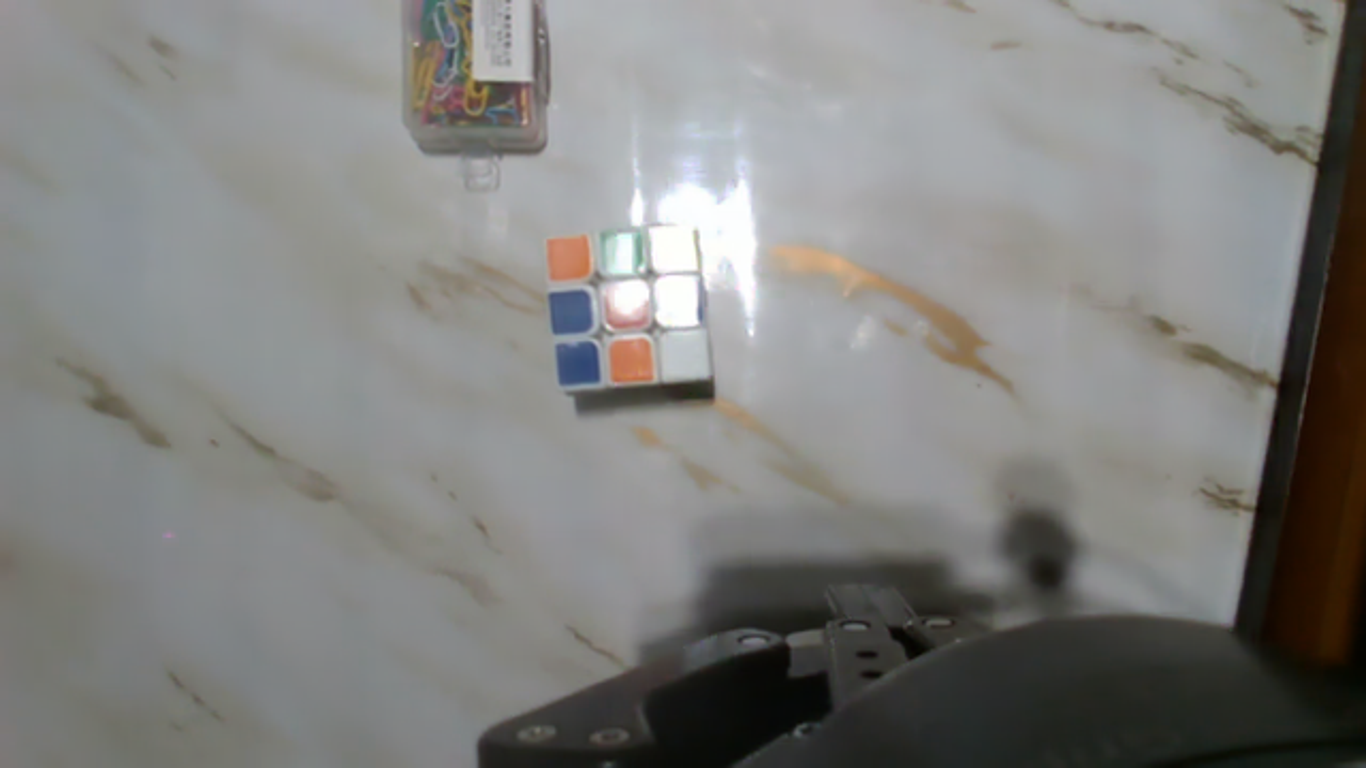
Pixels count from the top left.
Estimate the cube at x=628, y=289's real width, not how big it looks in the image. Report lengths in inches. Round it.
2 in
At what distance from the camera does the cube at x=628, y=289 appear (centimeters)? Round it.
33 cm
